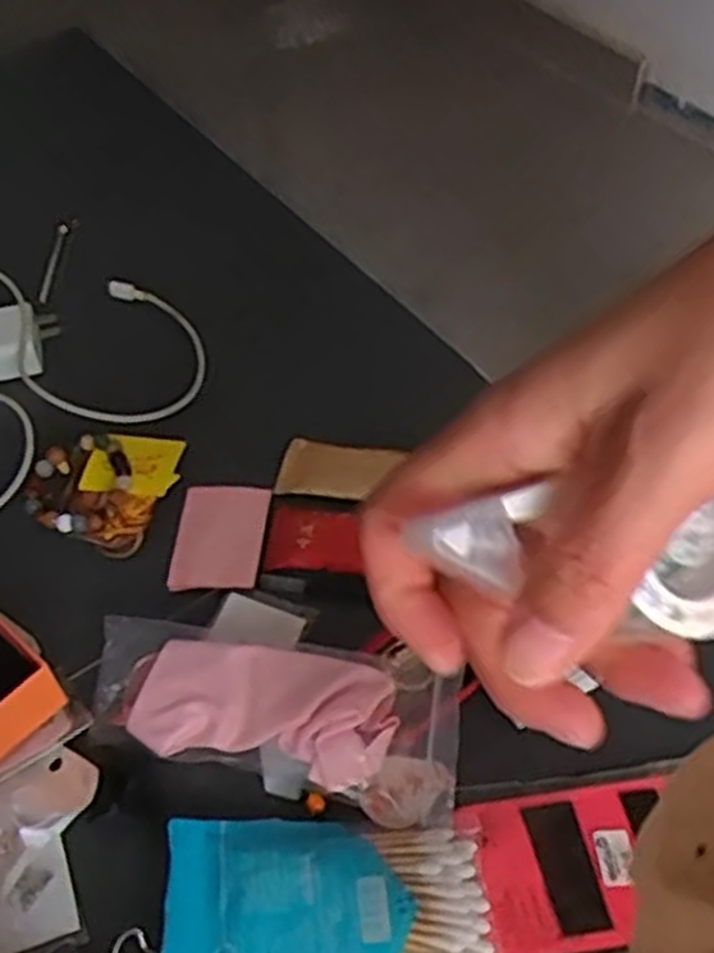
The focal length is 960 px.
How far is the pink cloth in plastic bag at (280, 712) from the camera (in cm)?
47.3
